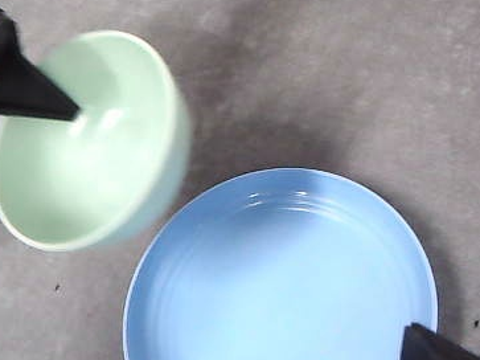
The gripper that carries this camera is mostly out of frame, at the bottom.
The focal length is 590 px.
- On which side, left or right, of the fingers is the plate @ (278, 320)?
- right
- On which side, left or right, of the fingers is the bowl @ (86, 150)?
- left
- Along the gripper's pointing direction, would the bowl @ (86, 150) lie beyond a 20 centimeters advance?
- yes
- If we only count the gripper's forward direction, how far is the plate @ (278, 320) from the fingertips?
- 22.5 centimeters
